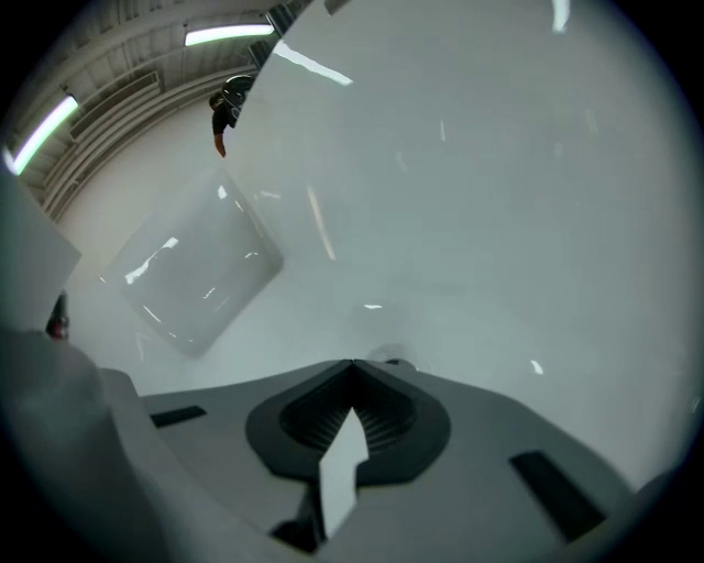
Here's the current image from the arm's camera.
| pixel column 288, row 331 camera distance (inches) | 14.5 |
| pixel column 282, row 179 depth from viewpoint (inches) | 14.7 |
| pixel column 447, row 224 depth (inches) | 10.0 |
| pixel column 230, row 346 depth (from camera) (inches) | 14.9 |
